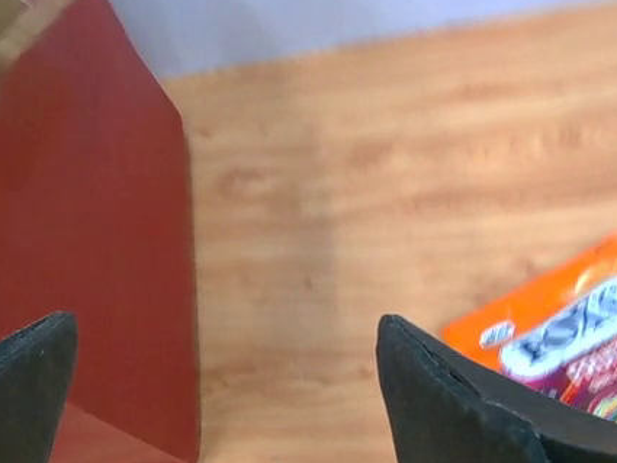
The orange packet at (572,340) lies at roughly 37.1 cm from the camera.
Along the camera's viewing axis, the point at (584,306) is 38.6 cm out.
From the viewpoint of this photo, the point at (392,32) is 56.4 cm away.
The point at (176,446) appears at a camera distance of 35.0 cm.
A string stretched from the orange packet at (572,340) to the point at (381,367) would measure 27.0 cm.
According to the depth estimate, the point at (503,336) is 39.2 cm from the camera.
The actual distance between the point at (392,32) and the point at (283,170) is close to 18.1 cm.
